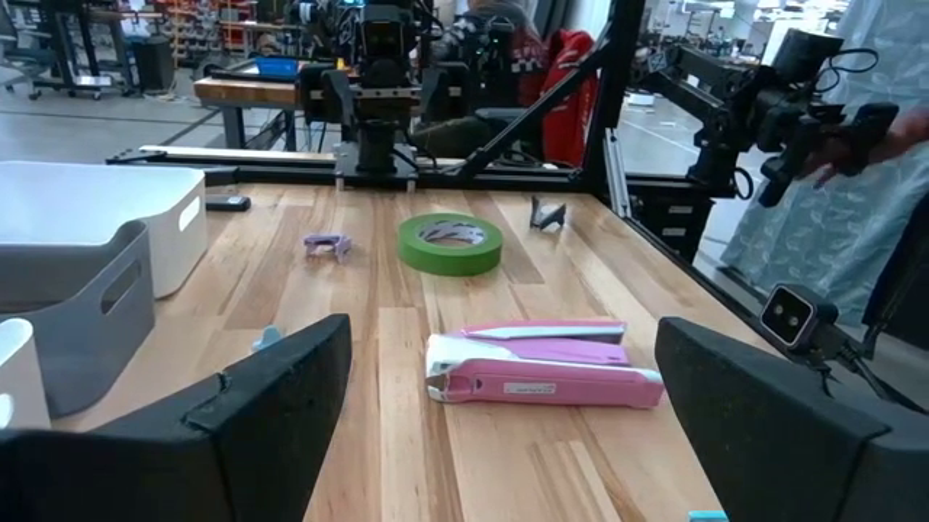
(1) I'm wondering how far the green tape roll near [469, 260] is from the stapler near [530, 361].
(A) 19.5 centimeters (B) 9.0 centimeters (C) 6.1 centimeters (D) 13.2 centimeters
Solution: A
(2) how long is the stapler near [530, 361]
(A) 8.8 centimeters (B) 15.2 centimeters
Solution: B
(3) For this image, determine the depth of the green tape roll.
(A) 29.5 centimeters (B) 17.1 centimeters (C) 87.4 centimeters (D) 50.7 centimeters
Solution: D
